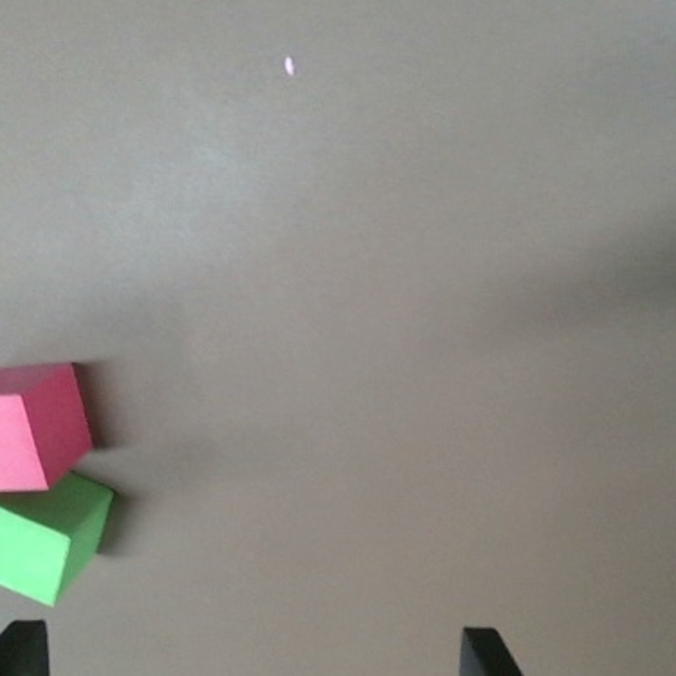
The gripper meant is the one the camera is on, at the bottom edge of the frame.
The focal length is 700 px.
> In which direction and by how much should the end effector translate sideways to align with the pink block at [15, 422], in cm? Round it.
15 cm left
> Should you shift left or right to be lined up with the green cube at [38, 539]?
left
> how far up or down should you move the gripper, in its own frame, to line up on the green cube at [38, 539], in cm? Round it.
5 cm down
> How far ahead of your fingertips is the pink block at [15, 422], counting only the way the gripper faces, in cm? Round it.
about 24 cm
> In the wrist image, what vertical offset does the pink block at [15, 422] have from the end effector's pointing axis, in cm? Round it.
3 cm up
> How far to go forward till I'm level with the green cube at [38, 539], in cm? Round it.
about 26 cm
